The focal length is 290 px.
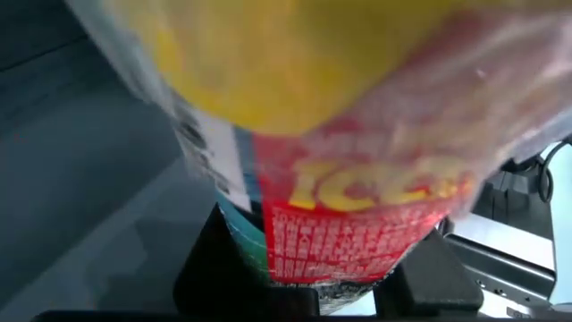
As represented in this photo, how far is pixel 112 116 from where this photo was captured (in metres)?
0.27

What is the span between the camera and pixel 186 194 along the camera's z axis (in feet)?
0.81

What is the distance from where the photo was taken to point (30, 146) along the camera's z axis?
0.23 metres

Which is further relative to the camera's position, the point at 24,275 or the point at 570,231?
the point at 570,231

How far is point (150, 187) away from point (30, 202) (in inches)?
3.18

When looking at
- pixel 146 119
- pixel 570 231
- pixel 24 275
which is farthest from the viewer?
pixel 570 231

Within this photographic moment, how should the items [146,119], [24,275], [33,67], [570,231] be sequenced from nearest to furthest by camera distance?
[24,275] < [33,67] < [146,119] < [570,231]

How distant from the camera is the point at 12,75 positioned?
0.726 ft

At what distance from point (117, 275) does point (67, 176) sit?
0.09 metres

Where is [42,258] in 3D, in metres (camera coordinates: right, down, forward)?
(-0.162, 0.062, 0.192)

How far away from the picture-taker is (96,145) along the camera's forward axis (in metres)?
0.25

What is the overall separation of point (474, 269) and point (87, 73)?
475 millimetres

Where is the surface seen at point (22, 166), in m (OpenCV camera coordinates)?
(-0.204, 0.001, 0.224)

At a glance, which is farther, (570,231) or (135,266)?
(570,231)

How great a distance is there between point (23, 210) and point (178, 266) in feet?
0.39

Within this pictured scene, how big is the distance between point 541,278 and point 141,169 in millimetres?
448

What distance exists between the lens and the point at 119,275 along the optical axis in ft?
0.65

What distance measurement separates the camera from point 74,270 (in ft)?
0.63

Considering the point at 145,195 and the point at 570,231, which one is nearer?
the point at 145,195

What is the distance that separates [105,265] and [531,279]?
1.444ft

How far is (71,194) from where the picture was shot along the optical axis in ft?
0.73

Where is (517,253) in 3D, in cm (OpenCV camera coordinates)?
(27.9, 10.7, 34.9)

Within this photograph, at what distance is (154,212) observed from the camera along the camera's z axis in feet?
0.75
